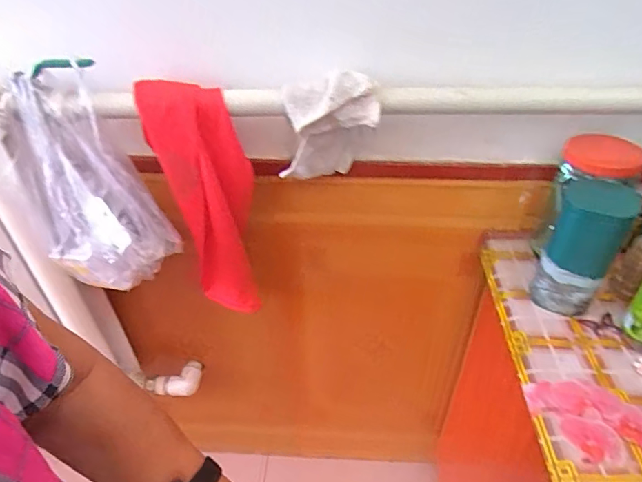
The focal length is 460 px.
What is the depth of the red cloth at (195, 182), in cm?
66.8
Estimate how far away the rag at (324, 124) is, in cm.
61.3
